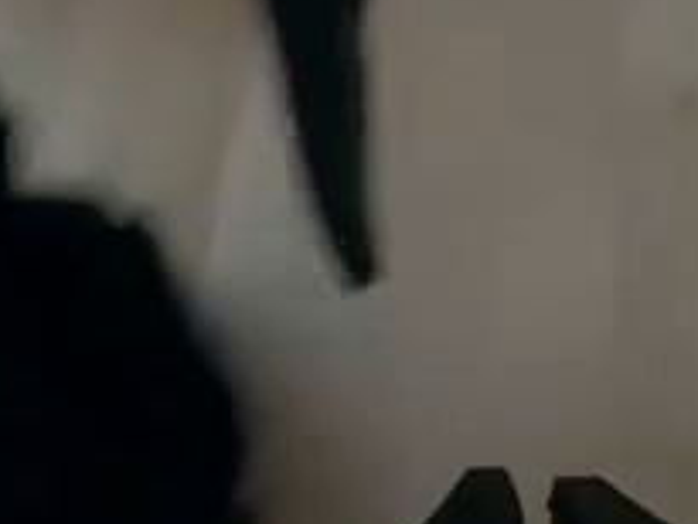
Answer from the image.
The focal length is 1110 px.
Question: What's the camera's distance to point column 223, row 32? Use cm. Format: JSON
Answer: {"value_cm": 41.3}

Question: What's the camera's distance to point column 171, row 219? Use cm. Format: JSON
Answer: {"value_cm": 37.2}

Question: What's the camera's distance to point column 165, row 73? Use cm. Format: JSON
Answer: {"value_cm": 41.5}

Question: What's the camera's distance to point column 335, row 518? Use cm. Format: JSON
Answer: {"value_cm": 28.2}

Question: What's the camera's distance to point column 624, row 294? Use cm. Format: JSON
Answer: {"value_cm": 28.1}

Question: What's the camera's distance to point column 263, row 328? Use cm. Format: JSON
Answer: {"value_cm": 32.7}

